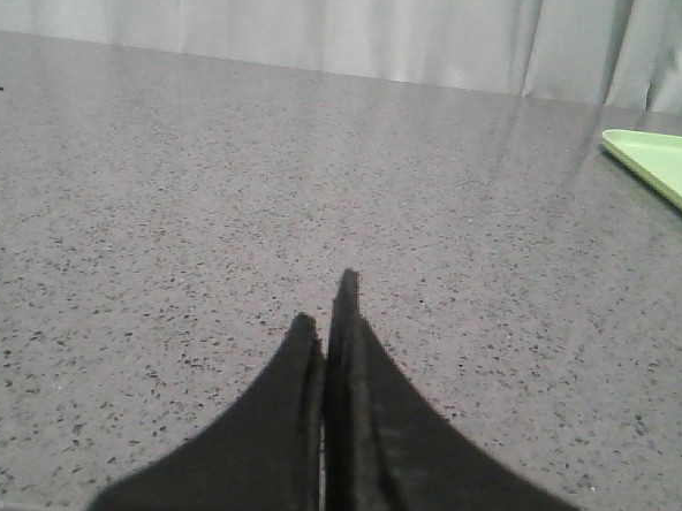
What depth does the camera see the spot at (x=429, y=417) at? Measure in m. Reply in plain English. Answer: From where the picture was taken, the spot at (x=429, y=417) is about 0.082m away.
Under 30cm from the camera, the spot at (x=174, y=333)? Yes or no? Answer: yes
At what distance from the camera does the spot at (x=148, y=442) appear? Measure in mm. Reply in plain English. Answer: The camera sees the spot at (x=148, y=442) at a depth of 185mm.
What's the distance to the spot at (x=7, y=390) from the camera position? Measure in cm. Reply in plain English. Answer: The spot at (x=7, y=390) lies at roughly 19.6cm from the camera.
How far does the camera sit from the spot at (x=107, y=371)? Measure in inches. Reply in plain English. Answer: The spot at (x=107, y=371) has a depth from the camera of 8.3in.
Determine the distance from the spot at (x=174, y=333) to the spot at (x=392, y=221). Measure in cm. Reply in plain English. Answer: The segment joining the spot at (x=174, y=333) and the spot at (x=392, y=221) has a length of 16.3cm.
